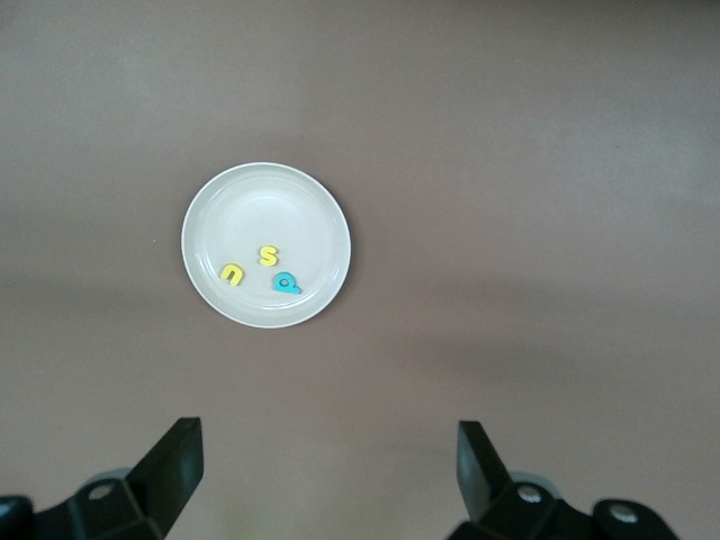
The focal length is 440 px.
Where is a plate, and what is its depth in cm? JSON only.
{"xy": [266, 235], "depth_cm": 52.9}
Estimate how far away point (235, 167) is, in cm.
48.9
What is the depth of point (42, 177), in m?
0.513
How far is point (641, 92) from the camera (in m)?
0.503
